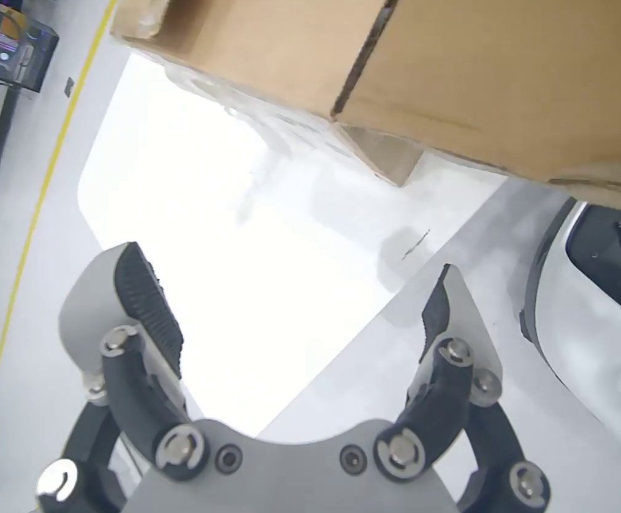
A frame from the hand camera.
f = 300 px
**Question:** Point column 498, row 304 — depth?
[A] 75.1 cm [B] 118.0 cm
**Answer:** [A] 75.1 cm

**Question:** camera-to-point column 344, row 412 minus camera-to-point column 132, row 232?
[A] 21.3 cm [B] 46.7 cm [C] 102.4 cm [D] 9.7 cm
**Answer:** [B] 46.7 cm

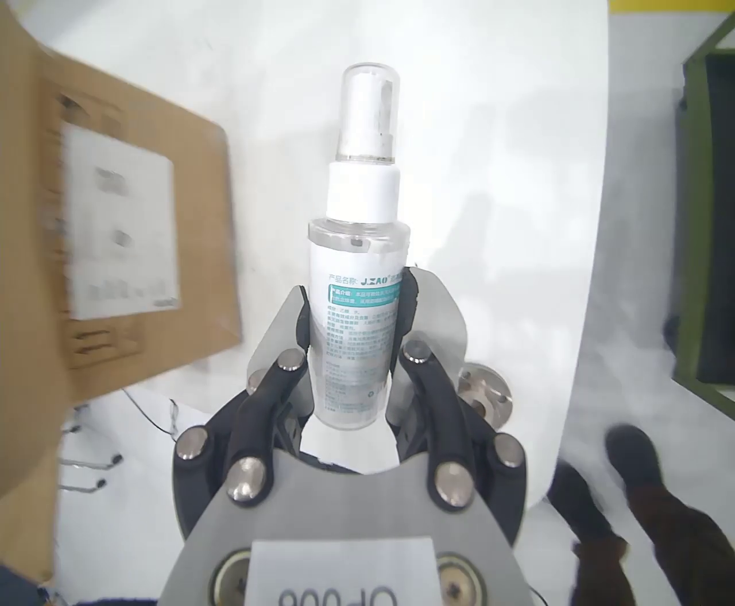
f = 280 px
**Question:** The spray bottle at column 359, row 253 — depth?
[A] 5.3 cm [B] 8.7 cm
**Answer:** [B] 8.7 cm

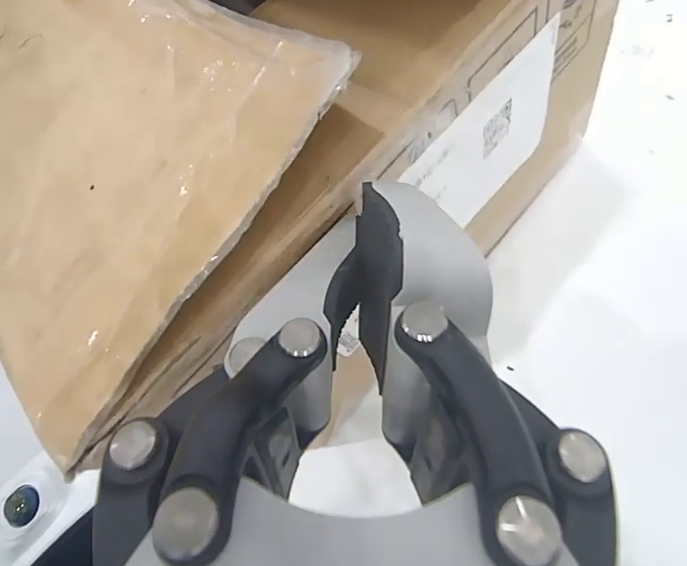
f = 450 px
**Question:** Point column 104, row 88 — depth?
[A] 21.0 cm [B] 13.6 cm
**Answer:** [B] 13.6 cm

